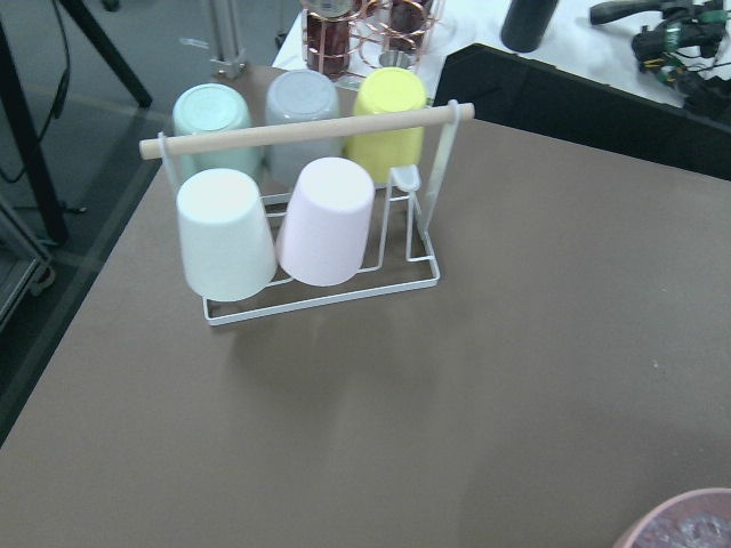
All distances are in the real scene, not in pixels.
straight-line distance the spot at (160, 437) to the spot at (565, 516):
34.7 cm.
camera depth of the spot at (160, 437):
44.9 cm.
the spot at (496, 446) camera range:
46.6 cm.
